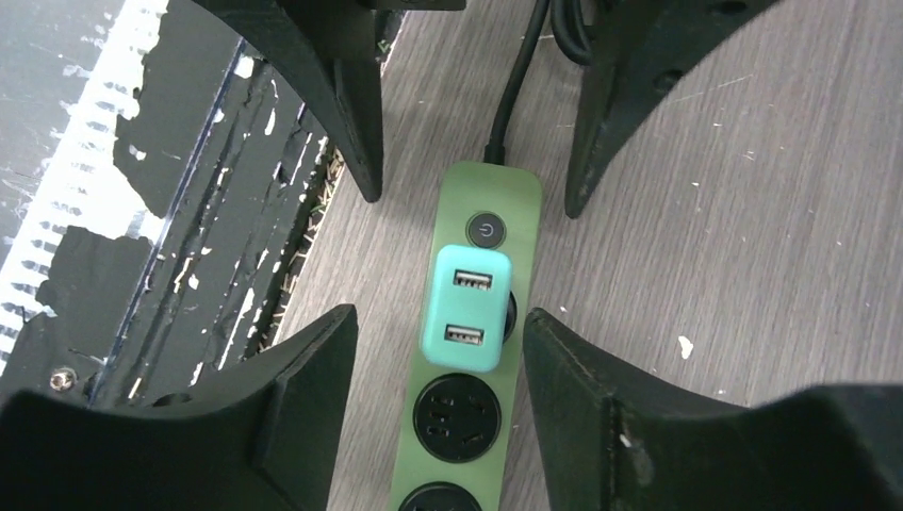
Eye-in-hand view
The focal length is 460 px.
Toward the teal plug, does the green power strip need to move up or down in the image?
Answer: down
Do the jaws appear to the left of the green power strip? (yes/no)
Answer: yes
